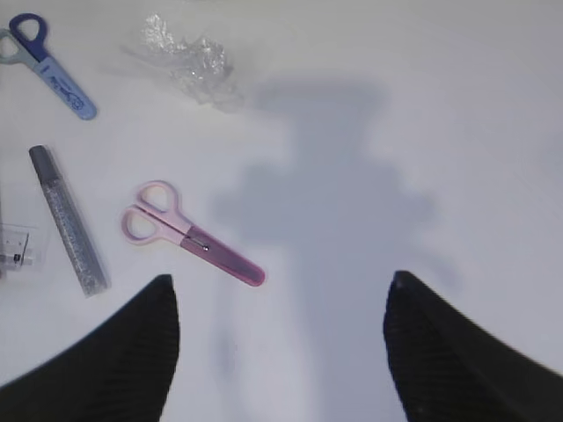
Question: In the camera's view, which direction should the gripper travel to reach the pink scissors, right or left?
1) left
2) right
Answer: 1

Question: Is the blue scissor handle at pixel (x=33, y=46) neither right of the centre nor in the exact middle of the photo?
1) no
2) yes
Answer: 2

Question: If something is placed just right of the blue scissor handle in the picture, is it on the side of the blue scissor handle that faces the pink scissors?
1) no
2) yes
Answer: 2

Question: If a horizontal line sweeps down the photo from its top edge, which would it touch first, the pink scissors or the blue scissor handle?
1) the pink scissors
2) the blue scissor handle
Answer: 2

